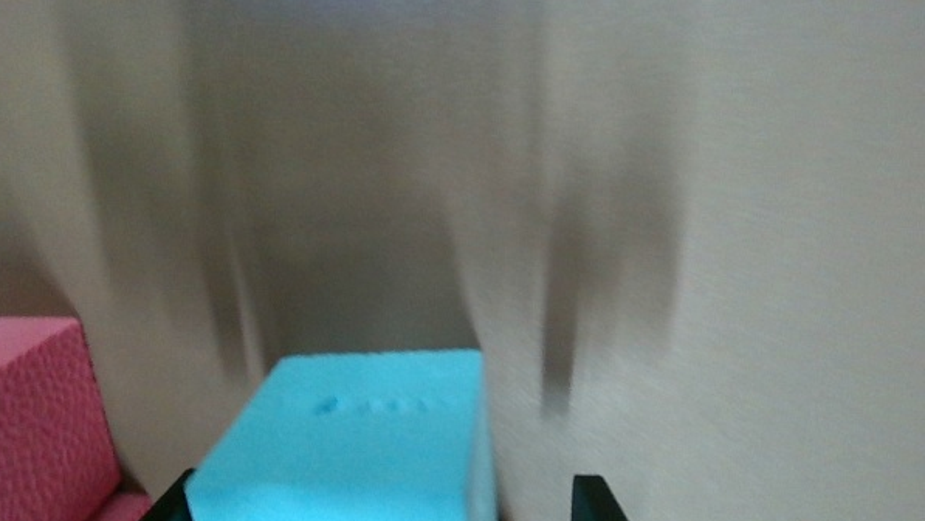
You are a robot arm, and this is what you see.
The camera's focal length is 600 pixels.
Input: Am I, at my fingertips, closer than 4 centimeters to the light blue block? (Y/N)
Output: N
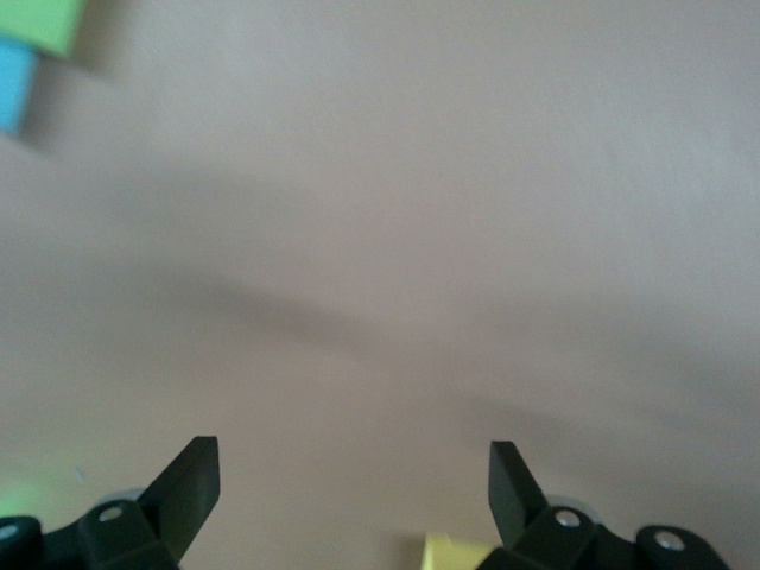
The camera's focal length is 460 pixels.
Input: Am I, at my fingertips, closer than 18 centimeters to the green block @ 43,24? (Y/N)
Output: N
